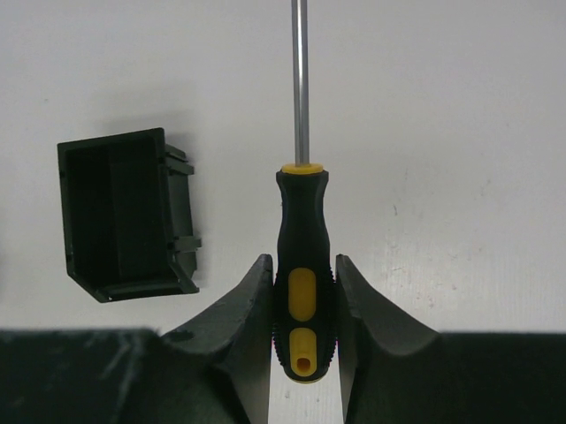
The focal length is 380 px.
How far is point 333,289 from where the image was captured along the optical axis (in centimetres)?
13.4

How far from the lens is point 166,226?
396mm

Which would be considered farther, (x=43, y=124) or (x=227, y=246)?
(x=43, y=124)

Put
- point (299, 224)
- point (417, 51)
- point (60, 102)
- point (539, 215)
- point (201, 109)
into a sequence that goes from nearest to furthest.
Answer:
1. point (299, 224)
2. point (539, 215)
3. point (417, 51)
4. point (201, 109)
5. point (60, 102)

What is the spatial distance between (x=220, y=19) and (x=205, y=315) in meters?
0.477

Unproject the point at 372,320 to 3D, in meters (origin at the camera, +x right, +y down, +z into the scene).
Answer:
(0.020, 0.024, 0.081)

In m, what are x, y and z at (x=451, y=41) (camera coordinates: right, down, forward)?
(0.198, -0.200, 0.434)

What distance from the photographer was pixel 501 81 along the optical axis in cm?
42.3

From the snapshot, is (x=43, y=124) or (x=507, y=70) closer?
(x=507, y=70)

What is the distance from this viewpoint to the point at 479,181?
422 millimetres

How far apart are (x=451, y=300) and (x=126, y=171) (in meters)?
0.418

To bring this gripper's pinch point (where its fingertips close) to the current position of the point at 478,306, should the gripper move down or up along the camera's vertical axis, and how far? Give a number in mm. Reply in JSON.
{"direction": "down", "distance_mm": 88}

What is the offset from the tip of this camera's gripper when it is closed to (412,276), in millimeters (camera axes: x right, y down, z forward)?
(140, 55, 281)

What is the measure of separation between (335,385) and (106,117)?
434 mm

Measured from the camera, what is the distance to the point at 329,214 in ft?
1.472

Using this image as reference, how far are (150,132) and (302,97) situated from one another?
308 millimetres

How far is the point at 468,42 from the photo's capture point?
1.413ft

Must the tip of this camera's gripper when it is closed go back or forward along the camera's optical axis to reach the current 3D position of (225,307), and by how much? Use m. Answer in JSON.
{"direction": "back", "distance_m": 0.057}

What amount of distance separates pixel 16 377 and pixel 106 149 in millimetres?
441

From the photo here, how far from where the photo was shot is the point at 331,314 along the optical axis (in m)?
0.133

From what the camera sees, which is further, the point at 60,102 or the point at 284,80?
the point at 60,102

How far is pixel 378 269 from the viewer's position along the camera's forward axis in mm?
437

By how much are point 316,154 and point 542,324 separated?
1.057 ft

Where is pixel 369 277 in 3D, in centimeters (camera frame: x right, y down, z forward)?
(10.1, 7.7, 43.8)

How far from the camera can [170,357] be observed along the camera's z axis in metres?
0.042

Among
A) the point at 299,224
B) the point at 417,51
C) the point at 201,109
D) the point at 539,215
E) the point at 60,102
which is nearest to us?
the point at 299,224

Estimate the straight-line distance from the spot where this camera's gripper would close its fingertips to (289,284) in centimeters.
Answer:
1.8
